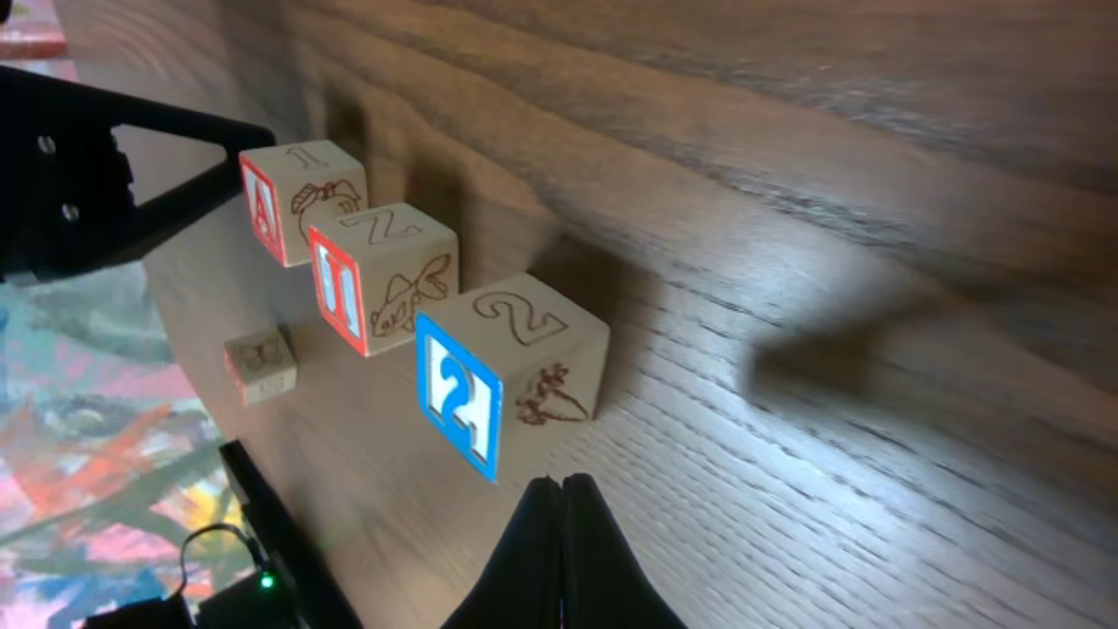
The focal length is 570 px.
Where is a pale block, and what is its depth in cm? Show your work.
Pixel: (304, 177)
Opposite edges: (250, 210), (366, 195)
Size in the image = sqrt((366 - 250)^2 + (210 - 195)^2) = 117 px
True size ≈ 3.7 cm
Distance from the camera = focal length * true size / size in the image = 570 * 3.7 / 117 = 18.0 cm
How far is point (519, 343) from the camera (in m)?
0.112
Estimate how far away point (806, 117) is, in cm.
7.8
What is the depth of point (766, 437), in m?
0.100
